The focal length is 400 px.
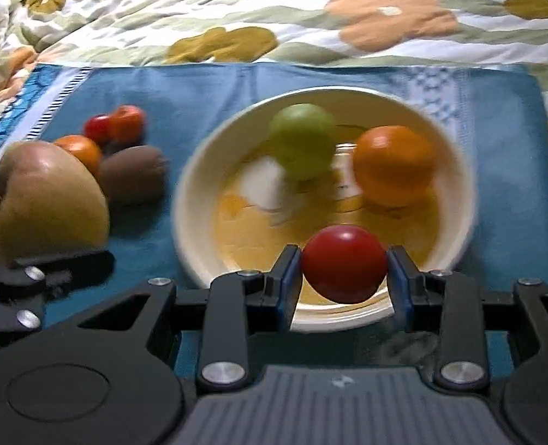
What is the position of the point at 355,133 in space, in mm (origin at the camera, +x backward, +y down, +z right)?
(-320, -72, 65)

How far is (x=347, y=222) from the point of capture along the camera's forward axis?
0.916ft

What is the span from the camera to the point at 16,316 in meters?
0.107

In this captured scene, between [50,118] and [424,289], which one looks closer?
[424,289]

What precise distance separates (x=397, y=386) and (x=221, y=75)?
1.336 ft

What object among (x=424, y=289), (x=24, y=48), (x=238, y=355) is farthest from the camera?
(x=24, y=48)

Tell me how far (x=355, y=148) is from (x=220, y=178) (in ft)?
0.352

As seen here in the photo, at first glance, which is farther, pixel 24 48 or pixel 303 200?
pixel 24 48

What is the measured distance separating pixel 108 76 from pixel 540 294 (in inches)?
20.34

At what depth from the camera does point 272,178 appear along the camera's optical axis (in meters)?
0.313

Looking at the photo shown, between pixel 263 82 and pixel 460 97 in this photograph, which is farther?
pixel 263 82

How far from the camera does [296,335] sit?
0.805 feet

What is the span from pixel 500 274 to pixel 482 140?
122 millimetres

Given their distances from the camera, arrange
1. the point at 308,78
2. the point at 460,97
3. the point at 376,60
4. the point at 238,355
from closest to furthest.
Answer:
the point at 238,355 → the point at 460,97 → the point at 308,78 → the point at 376,60

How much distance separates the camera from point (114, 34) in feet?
3.168

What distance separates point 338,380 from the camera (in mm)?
60

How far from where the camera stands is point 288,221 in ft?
0.950

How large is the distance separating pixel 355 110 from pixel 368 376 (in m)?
0.286

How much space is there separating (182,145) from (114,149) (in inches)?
3.03

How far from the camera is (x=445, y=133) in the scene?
0.268 m

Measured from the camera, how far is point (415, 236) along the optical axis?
260 mm

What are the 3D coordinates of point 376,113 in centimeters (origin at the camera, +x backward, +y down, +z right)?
(-30.9, -8.7, 8.1)

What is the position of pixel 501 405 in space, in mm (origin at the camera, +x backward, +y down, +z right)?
(-49, 29, 32)
